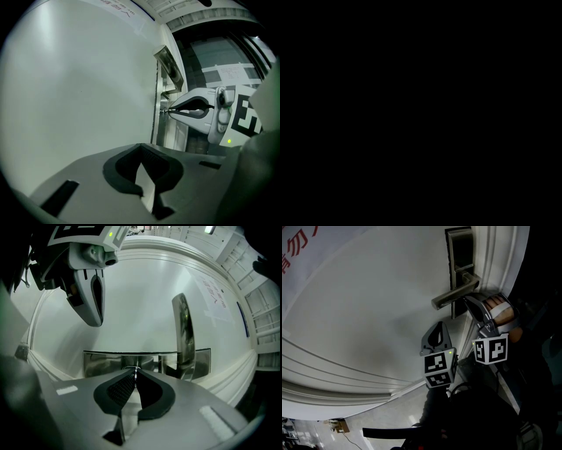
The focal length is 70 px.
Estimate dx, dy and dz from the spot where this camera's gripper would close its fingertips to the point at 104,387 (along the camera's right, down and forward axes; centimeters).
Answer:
(-2.3, -0.8, -6.0)

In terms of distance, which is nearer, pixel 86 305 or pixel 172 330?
pixel 86 305

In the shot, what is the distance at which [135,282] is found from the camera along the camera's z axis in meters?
0.17

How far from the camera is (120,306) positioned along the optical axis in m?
0.15

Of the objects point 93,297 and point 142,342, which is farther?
point 142,342

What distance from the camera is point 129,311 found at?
0.15m

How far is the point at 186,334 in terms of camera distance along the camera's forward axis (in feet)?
0.23

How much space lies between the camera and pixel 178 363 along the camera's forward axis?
2.99 inches

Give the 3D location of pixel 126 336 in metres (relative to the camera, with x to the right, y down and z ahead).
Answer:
(-0.027, 0.000, 0.140)

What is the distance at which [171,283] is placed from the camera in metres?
0.17

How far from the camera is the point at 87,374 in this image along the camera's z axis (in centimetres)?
12.0

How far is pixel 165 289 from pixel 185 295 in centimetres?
6.7

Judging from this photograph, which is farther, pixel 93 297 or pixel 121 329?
pixel 121 329

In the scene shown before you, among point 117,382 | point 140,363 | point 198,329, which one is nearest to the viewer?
point 117,382

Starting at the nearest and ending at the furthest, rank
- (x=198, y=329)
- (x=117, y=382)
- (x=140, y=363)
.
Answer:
(x=117, y=382)
(x=140, y=363)
(x=198, y=329)

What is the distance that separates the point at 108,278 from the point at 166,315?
245mm

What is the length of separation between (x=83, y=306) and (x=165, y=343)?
6.16 inches

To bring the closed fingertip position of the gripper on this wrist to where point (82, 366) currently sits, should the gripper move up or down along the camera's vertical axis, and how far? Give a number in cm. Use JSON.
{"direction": "down", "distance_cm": 2.0}

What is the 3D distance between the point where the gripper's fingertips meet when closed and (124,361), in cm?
2.6

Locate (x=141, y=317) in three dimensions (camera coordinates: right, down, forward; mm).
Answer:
(5, -45, 147)

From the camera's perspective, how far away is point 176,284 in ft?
0.55

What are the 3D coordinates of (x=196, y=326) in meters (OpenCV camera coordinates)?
(0.148, -0.027, 0.140)

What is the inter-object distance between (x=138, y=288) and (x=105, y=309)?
0.362 ft

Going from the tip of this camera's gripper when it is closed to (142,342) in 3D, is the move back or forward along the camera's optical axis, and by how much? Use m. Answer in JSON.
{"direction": "forward", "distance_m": 0.030}

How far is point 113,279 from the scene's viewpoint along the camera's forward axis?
6.99 inches

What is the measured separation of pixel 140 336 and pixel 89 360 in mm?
131

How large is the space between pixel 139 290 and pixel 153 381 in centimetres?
20.6
